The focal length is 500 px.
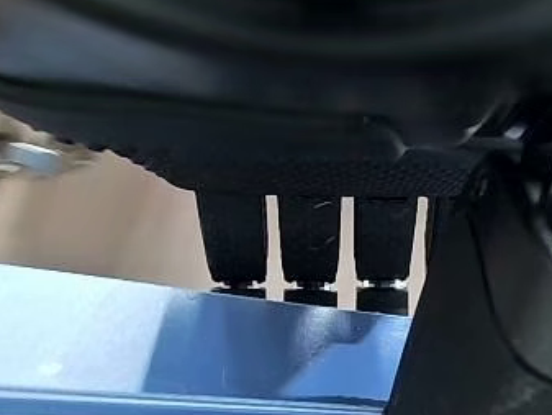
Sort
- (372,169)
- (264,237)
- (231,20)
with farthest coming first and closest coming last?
(264,237) → (372,169) → (231,20)

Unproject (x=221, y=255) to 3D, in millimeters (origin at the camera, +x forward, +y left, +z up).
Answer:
(156, 16, -15)

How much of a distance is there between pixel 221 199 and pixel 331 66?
93mm

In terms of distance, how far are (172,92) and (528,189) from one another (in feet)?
0.145

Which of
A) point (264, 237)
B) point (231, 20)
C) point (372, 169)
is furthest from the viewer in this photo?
point (264, 237)

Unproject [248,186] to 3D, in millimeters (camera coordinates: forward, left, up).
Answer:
(126, 6, 5)

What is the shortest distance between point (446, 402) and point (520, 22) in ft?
0.161

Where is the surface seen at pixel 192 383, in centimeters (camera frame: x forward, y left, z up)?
(10.8, 1.8, -3.8)

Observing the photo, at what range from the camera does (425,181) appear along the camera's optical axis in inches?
4.28

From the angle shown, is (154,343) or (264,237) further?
(264,237)

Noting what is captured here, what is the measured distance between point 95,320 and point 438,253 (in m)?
0.084

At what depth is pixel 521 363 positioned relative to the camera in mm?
55

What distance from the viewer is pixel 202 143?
0.227ft

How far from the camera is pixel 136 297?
12.8 cm

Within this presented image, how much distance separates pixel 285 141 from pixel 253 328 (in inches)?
2.61

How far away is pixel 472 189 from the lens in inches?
2.67

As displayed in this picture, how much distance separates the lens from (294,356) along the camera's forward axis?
4.47 inches

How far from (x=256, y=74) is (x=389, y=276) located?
0.105 meters

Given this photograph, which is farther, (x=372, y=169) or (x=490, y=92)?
(x=372, y=169)

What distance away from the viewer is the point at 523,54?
0.161 ft

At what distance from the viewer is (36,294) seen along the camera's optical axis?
0.128 metres

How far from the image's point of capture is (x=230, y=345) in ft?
0.379

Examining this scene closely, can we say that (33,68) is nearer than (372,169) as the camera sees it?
Yes
